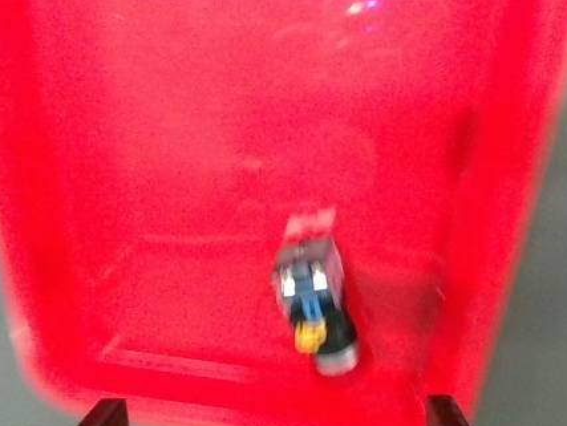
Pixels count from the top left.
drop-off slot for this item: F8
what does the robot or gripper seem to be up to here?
picking up or placing a small toy
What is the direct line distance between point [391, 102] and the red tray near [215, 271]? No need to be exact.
13 centimetres.
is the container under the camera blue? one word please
red
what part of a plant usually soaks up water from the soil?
the roots
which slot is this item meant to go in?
it's meant to go in slot F8.
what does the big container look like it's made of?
it looks like it's made of shiny plastic.
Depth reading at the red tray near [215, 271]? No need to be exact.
29 centimetres.
